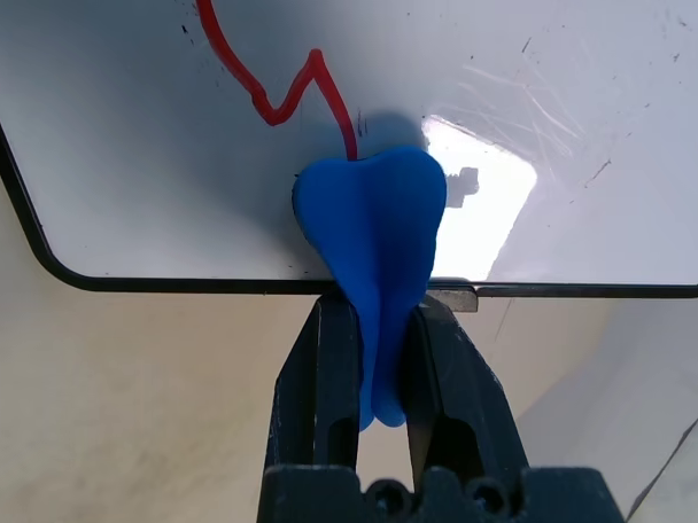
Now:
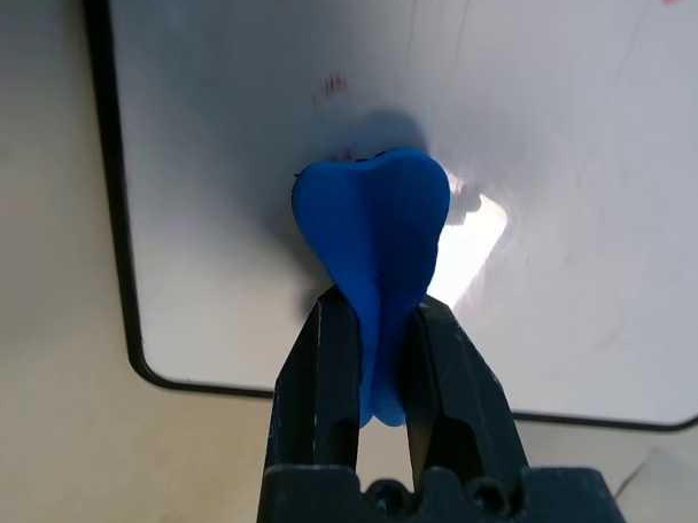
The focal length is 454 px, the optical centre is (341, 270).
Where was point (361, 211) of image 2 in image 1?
moved
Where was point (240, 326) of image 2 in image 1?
[148, 203]
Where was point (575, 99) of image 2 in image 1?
out of view
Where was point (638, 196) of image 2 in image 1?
out of view
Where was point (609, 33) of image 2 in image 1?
out of view
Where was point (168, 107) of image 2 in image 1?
out of view
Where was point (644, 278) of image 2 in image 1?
[629, 87]
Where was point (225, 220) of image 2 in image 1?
[94, 60]
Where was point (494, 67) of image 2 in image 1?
out of view
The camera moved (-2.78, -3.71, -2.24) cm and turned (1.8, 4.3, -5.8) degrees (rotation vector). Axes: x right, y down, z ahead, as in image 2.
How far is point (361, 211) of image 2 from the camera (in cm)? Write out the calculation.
Match in image 1: it moved, so can't triangulate
Estimated depth ≈ 10.3 cm
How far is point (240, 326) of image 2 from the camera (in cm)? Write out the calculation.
Match in image 1: (148, 203)
Lens distortion: small
With the camera's turn undone = (148, 203) rotated by (-1.8, -4.3, 5.8) degrees = (115, 194)
Shift in y = 194 − 326 = -132 px
Pixels from centre = 194 − 270 = -76 px
Depth = (focal length × move down − pixels from centre × move ahead) ÷ shift = (454 × (-3.71) − (-76) × (-2.24)) ÷ (-132) = (-1684.34 − 170.24) ÷ (-132) = -1854.58 ÷ (-132) = 14.0 cm
